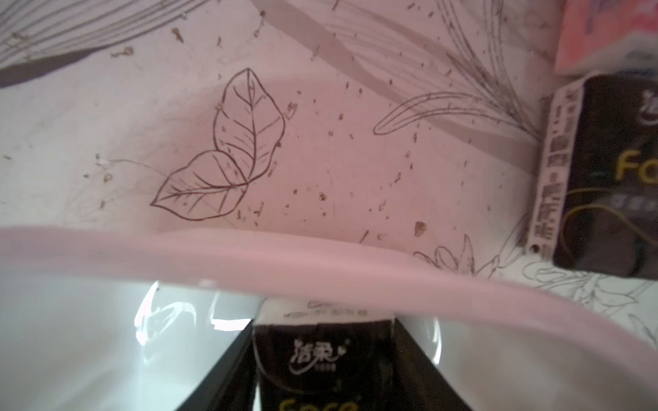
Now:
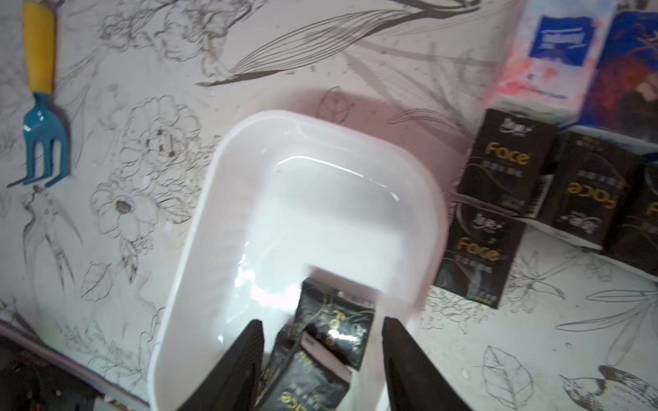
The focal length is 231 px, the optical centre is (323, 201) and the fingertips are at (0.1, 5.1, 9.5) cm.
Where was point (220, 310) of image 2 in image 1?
out of view
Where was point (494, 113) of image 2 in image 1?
[613, 85]
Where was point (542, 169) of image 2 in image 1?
out of view
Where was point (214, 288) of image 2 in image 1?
out of view
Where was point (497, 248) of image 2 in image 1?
out of view
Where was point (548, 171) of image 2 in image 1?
out of view
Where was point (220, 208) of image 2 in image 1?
out of view
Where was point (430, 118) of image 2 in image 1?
[458, 110]
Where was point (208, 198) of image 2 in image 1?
out of view
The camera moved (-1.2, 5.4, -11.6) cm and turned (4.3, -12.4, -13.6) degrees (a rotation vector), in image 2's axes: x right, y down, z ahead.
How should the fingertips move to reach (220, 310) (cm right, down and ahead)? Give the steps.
Match in image 1: out of view, so can't triangulate
Depth by eye ≈ 22.8 cm
Right of the camera ≈ -10.2 cm
Down from the camera ≈ 10.0 cm
From the fingertips = (right, down, depth) - fingertips = (-10.2, 10.0, 22.8) - (0.1, 5.1, 9.5) = (-10.3, 4.9, 13.3) cm
Between the fingers? no
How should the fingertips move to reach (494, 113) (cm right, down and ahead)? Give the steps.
Match in image 1: (613, 85)
Lens distortion: small
Without the rotation = (613, 85) rotated by (-4.3, 12.4, 13.6) degrees = (809, 167)
Parallax in x = 809 - 494 = 315 px
Pixels from centre = 809 - 323 = 486 px
Depth = (focal length · move right - pixels from centre · move ahead) / parallax = (231 · (-1.2) - 486 · (-11.6)) / 315 = (-277.2 - (-5637.6)) / 315 = 5360.4 / 315 = 17.0 cm
Right of the camera ≈ 12.6 cm
Down from the camera ≈ -6.0 cm
From the fingertips = (right, down, depth) - fingertips = (12.6, -6.0, 17.0) - (0.1, 5.1, 9.5) = (12.5, -11.1, 7.5) cm
Between the fingers? no
